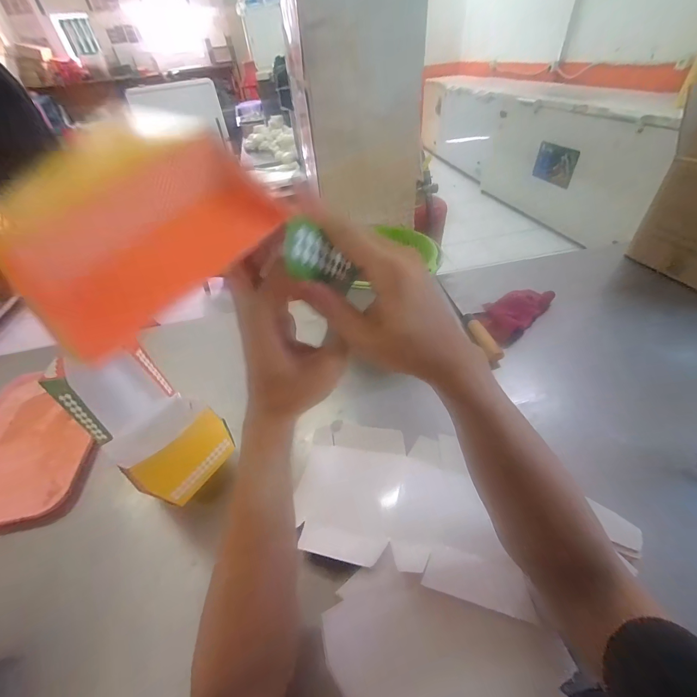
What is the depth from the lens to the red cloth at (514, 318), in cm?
65.7
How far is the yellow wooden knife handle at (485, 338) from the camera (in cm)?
61.0
